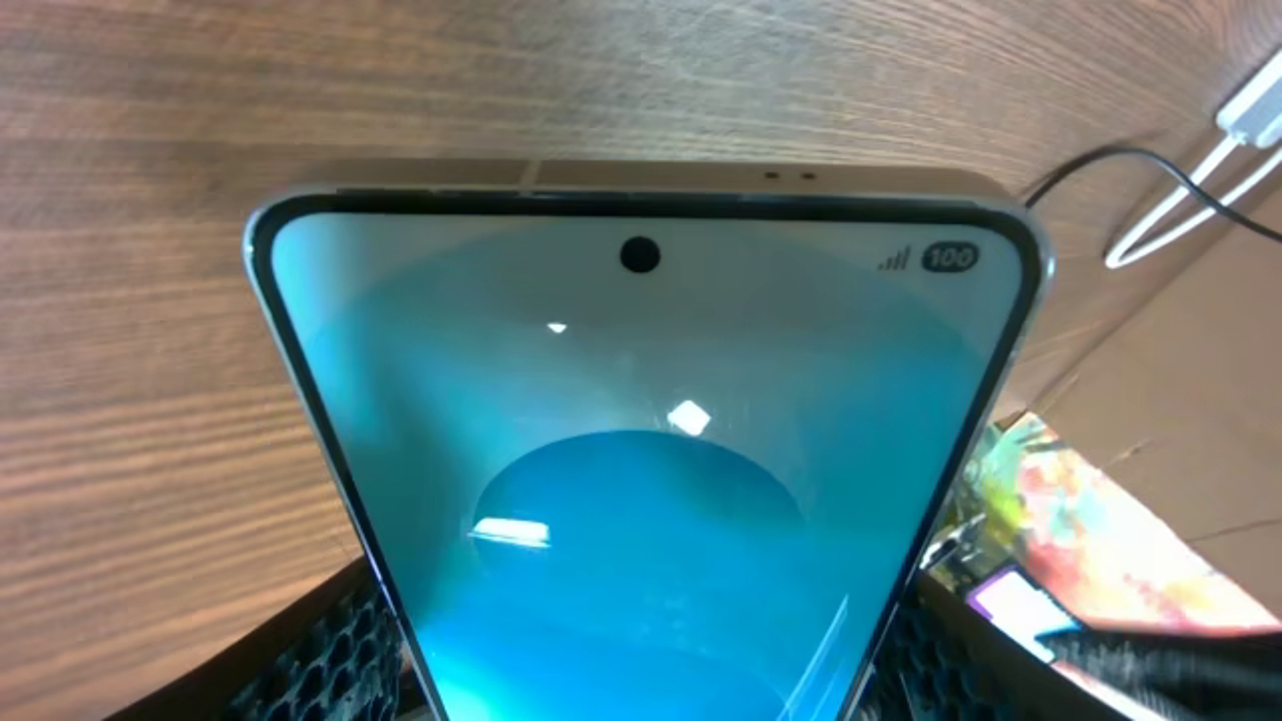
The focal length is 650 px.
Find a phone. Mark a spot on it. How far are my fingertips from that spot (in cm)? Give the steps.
Where the fingertips would meet: at (635, 593), depth: about 9.5 cm
Phone: at (648, 363), depth: about 6.4 cm
Forward = object depth - fingertip depth = 6.4 - 9.5 = -3.1 cm
Right of the fingertips: about 0.2 cm
Down from the fingertips: about -3.4 cm
Straight-line distance = sqrt(forward^2 + right^2 + down^2) = sqrt((-3.1)^2 + 0.2^2 + (-3.4)^2) = 4.6 cm
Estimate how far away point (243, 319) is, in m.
0.123
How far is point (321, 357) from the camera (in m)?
0.064
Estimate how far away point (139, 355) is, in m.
0.117
